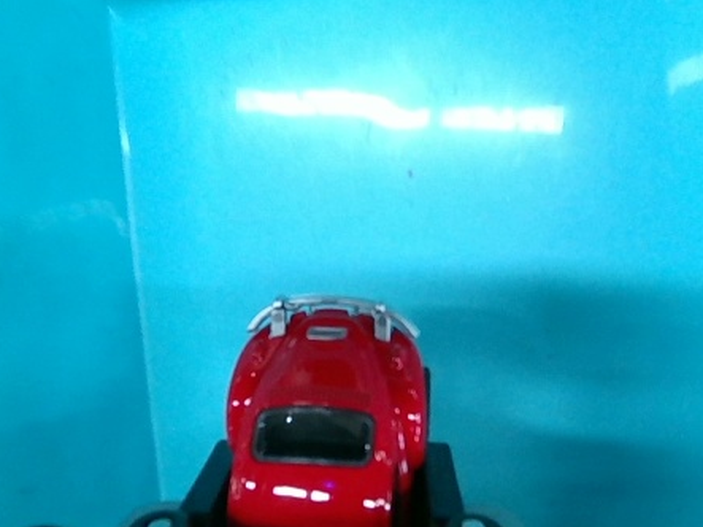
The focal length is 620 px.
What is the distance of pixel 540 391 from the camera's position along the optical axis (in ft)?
0.694

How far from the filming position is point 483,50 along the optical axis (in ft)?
0.673

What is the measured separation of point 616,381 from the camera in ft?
0.675

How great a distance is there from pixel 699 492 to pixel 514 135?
0.136 metres

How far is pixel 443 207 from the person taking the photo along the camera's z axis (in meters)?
0.213

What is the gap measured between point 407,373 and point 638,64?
5.19 inches

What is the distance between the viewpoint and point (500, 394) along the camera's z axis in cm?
21.4

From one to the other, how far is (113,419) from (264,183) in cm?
10.2

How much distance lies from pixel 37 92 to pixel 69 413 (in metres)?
0.105

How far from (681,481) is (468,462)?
0.072 m

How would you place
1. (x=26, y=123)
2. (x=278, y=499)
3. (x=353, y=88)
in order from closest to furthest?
(x=278, y=499)
(x=26, y=123)
(x=353, y=88)

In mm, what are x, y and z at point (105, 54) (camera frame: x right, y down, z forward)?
(-91, -77, 228)

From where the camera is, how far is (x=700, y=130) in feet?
0.634

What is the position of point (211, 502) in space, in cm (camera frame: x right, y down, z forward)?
(-2.9, 5.0, 13.0)

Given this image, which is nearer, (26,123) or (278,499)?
(278,499)

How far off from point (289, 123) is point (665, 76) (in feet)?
0.419

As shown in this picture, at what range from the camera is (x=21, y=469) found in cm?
19.0

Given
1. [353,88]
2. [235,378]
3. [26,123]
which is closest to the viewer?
[235,378]

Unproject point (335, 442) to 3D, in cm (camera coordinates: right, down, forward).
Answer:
(-0.3, 3.6, 12.3)

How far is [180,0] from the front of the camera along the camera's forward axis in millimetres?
225

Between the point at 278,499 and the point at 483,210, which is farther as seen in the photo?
the point at 483,210

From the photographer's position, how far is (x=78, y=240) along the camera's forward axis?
0.702 feet
